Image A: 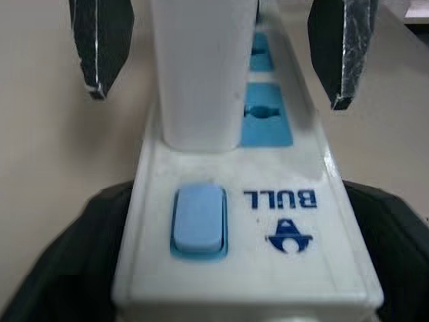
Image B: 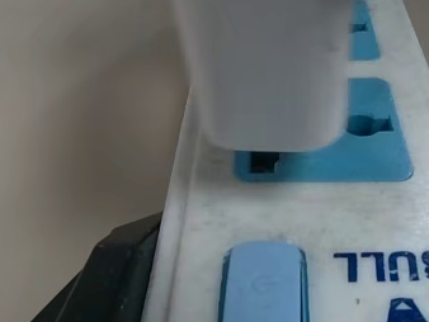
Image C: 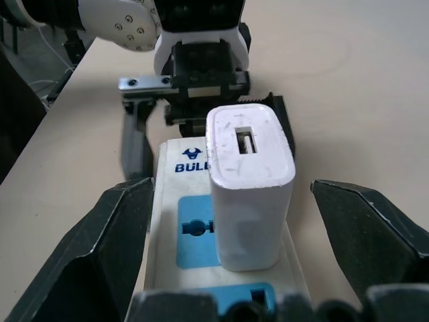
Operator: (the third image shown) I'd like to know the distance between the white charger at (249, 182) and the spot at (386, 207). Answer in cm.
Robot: Around 3.7 cm.
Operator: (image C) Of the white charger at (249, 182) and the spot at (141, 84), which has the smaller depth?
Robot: The white charger at (249, 182) sits closer.
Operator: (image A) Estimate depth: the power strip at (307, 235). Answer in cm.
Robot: About 7.1 cm.
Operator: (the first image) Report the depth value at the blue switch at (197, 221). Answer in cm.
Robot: The camera is 7.1 cm from the blue switch at (197, 221).
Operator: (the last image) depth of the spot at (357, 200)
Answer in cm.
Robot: 7.4 cm or so.
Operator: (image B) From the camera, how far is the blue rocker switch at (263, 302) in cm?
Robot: About 6.9 cm from the camera.
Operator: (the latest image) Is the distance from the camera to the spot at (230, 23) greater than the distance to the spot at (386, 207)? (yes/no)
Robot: Yes.
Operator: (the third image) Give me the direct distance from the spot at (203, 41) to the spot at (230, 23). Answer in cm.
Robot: Approximately 2.1 cm.
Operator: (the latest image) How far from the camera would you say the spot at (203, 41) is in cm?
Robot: 16.5 cm or so.
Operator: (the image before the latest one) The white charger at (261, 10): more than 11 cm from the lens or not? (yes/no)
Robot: No.
